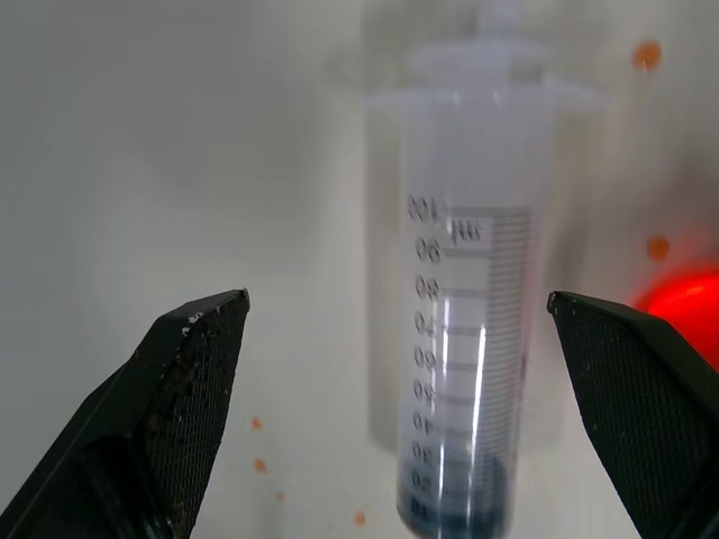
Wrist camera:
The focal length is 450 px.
Of pixel x=686, y=440 and pixel x=631, y=18, the one with the larger depth is pixel x=631, y=18.
As far as I can tell, pixel x=445, y=182 is 0.12 metres from the camera.
When pixel x=331, y=122 and pixel x=180, y=428 are compared by distance to the camera, the closer is pixel x=180, y=428.
Pixel x=661, y=248 is farther from the camera than pixel x=638, y=370 by 0.07 metres.
